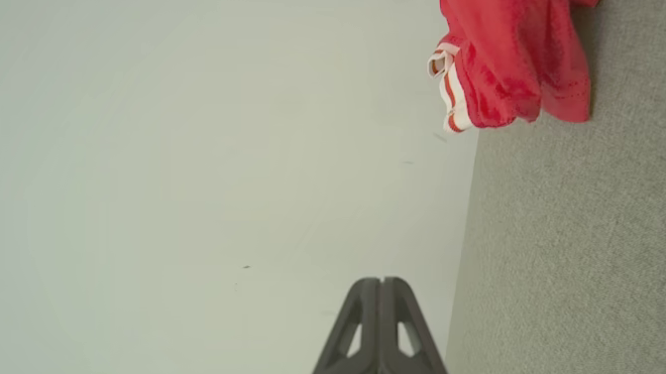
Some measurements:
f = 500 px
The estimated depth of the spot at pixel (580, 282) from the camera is 20.8 cm.
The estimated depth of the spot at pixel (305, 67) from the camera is 55.6 cm.
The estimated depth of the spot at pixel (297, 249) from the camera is 63.6 cm.
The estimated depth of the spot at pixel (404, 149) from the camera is 58.7 cm.
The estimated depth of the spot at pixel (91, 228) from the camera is 62.6 cm.
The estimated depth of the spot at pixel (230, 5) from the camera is 53.6 cm.
